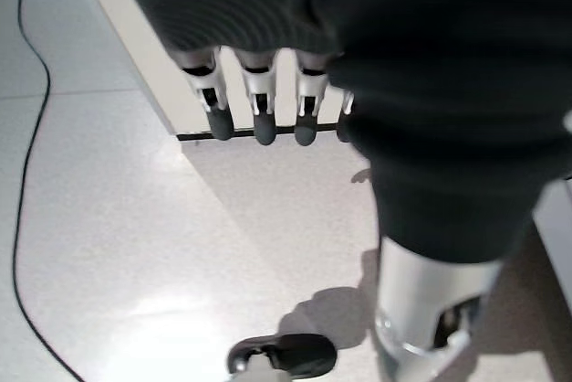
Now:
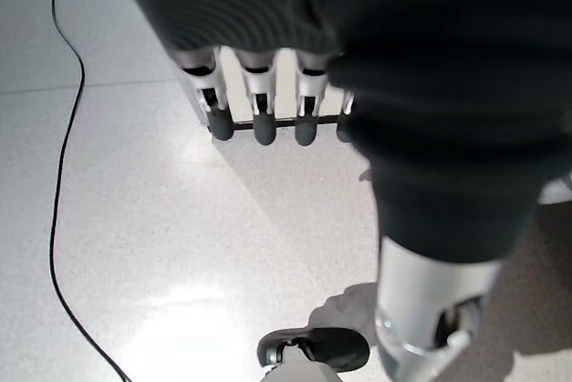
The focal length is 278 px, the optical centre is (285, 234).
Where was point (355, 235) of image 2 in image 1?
[324, 241]
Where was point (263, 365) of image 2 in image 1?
[229, 373]
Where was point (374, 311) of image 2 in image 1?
[343, 316]
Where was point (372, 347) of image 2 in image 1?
[342, 352]
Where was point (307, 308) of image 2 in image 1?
[277, 315]
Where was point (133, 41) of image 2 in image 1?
[100, 50]
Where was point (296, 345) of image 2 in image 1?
[264, 353]
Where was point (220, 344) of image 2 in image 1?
[189, 355]
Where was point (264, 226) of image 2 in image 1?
[234, 234]
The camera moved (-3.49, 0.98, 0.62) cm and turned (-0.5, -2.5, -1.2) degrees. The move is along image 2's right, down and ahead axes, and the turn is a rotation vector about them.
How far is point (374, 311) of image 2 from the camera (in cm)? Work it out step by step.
In image 1: (343, 316)
Lens distortion: small
Without the rotation = (343, 316) rotated by (0.5, 2.5, 1.2) degrees = (354, 316)
Parallax in x = 354 - 374 = -20 px
Pixels from centre = 354 - 285 = 69 px
Depth = (focal length * move right - pixels from centre * move ahead) / parallax = (278 * (-3.49) - 69 * 0.62) / (-20) = (-970.22 - 42.78) / (-20) = -1013 / (-20) = 50.6 cm
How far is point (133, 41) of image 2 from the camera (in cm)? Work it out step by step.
In image 1: (100, 50)
Lens distortion: small
Without the rotation = (100, 50) rotated by (0.5, 2.5, 1.2) degrees = (120, 48)
Parallax in x = 120 - 133 = -13 px
Pixels from centre = 120 - 285 = -165 px
Depth = (focal length * move right - pixels from centre * move ahead) / parallax = (278 * (-3.49) - (-165) * 0.62) / (-13) = (-970.22 - (-102.3)) / (-13) = -867.92 / (-13) = 66.8 cm
